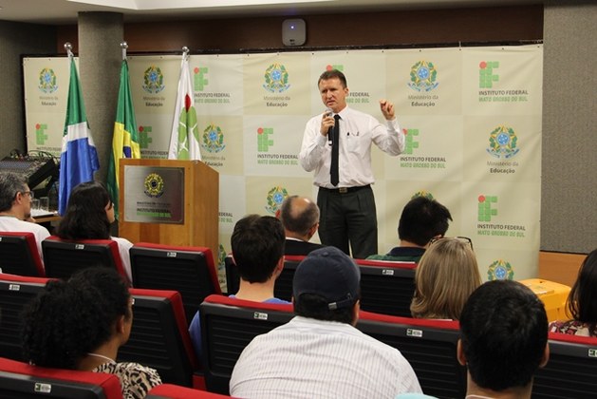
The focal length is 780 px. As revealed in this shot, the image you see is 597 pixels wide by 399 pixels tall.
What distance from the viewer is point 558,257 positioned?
615cm

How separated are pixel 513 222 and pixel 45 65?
16.4 feet

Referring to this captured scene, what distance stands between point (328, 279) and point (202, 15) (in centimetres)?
577

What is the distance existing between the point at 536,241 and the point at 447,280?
3689mm

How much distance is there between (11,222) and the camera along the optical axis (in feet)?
15.8

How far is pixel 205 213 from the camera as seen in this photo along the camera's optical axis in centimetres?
677

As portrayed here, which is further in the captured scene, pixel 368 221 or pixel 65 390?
pixel 368 221

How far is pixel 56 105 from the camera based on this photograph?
813cm

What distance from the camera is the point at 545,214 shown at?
6.21m

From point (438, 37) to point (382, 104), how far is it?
1834 millimetres

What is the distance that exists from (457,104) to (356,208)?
143 centimetres

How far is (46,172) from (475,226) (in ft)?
13.2

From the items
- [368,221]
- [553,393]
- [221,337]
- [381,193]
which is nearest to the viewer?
[553,393]

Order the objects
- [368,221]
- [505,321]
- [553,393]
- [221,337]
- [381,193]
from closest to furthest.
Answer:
[505,321]
[553,393]
[221,337]
[368,221]
[381,193]

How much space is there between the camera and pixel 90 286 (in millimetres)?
2256

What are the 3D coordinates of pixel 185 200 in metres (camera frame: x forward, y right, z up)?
(6.52, -0.94, -0.01)

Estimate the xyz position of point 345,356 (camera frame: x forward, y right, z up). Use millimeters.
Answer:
(2131, 129, -427)

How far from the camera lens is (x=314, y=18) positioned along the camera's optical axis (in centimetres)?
744

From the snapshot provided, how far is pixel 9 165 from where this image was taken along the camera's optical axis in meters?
7.53

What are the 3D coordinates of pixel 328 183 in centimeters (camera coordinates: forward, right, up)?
(584, 23, 12)

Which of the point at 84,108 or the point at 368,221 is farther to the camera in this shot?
the point at 84,108

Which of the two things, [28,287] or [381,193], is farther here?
[381,193]

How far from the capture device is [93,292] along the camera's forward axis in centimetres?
223
